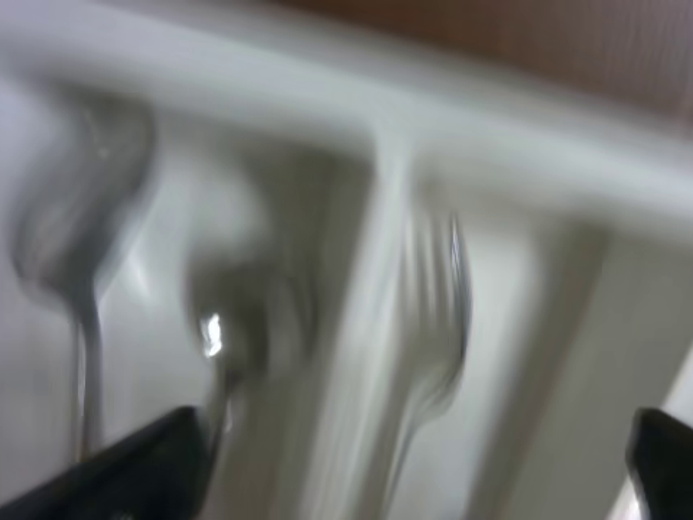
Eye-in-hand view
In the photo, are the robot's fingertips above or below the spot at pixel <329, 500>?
above
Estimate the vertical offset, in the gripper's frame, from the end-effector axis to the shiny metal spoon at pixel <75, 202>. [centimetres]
2.5 cm up
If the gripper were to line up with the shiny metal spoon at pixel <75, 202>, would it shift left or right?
left
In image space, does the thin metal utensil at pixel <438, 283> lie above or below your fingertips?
above
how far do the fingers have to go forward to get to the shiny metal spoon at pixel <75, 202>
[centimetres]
7.1 cm
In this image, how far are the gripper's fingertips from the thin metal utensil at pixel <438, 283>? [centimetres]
8.6 cm
